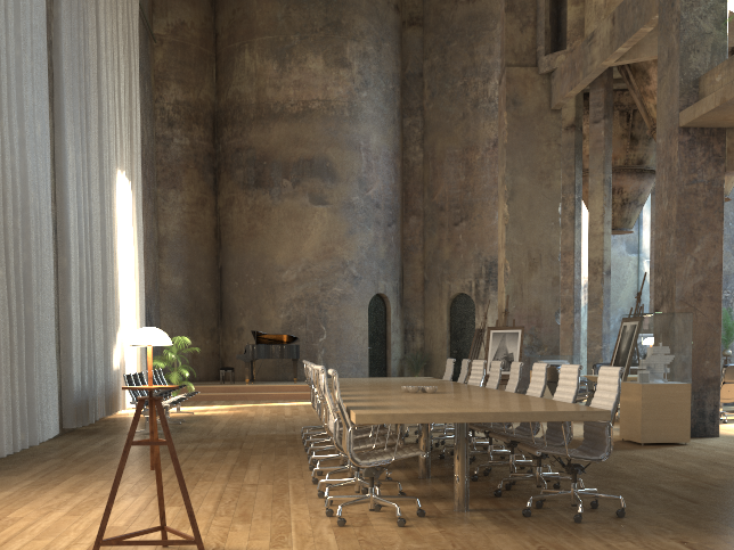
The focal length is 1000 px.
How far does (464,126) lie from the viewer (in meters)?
26.9

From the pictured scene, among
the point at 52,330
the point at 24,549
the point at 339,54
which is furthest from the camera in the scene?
the point at 339,54

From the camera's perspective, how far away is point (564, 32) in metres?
21.2

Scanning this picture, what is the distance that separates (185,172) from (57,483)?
18.4m

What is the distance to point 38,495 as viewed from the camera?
7.84 meters

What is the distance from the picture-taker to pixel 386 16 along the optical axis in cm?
2732

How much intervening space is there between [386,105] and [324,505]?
20.8 metres

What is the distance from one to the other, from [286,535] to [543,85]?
15281 mm

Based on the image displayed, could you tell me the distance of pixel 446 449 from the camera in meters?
11.3

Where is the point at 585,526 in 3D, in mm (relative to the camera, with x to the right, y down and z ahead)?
(1409, 1613, 6302)

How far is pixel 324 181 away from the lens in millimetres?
25953

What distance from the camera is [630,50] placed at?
54.6 ft

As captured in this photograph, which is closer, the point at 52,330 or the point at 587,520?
the point at 587,520

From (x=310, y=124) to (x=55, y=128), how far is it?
12.3 m

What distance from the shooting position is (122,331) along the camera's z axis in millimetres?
18083

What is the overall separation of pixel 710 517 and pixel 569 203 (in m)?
14.7

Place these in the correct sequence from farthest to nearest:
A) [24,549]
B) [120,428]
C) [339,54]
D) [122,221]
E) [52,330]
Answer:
[339,54] → [122,221] → [120,428] → [52,330] → [24,549]

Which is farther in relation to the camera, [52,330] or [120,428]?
[120,428]

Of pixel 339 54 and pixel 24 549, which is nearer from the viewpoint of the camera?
pixel 24 549

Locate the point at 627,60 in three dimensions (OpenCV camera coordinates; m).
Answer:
(4.14, -3.35, 16.67)

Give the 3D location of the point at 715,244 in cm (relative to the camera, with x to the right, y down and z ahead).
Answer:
(434, -36, 1275)

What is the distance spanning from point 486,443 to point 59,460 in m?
4.51

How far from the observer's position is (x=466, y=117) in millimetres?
26926
